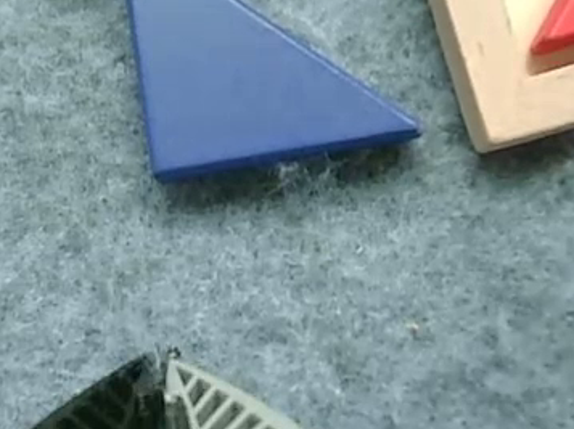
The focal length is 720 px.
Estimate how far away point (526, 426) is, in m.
0.128
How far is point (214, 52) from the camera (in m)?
0.127
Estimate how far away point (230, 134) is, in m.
0.126
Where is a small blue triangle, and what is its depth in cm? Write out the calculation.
Location: (238, 97)
Edge pixels: (164, 180), (271, 23)
Size in the image = √((271 − 164)² + (180 − 23)²) = 190 px
True size ≈ 3.3 cm
Depth = focal length × true size / size in the image = 720 × 3.3 / 190 = 12.5 cm
